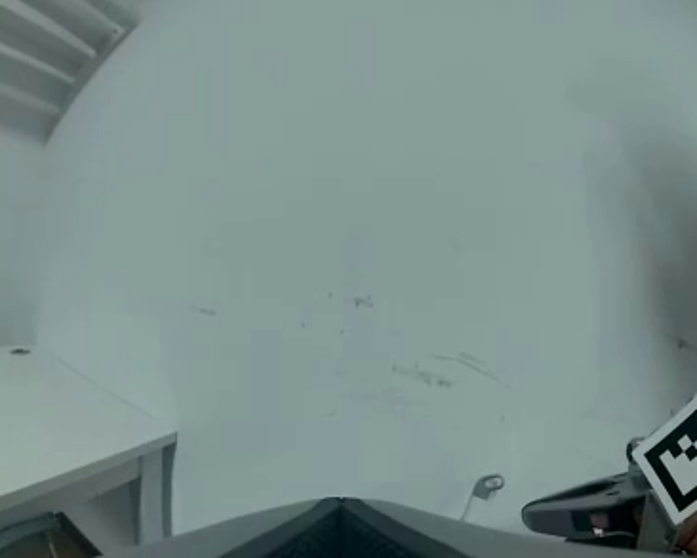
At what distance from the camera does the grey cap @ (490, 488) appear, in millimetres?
304 millimetres.
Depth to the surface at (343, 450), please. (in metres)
0.370 metres.
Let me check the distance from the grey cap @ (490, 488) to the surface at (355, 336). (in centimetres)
29.4 centimetres.
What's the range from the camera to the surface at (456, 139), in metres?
0.421 metres.
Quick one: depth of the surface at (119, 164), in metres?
0.667 metres.
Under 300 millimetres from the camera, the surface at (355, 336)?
No.
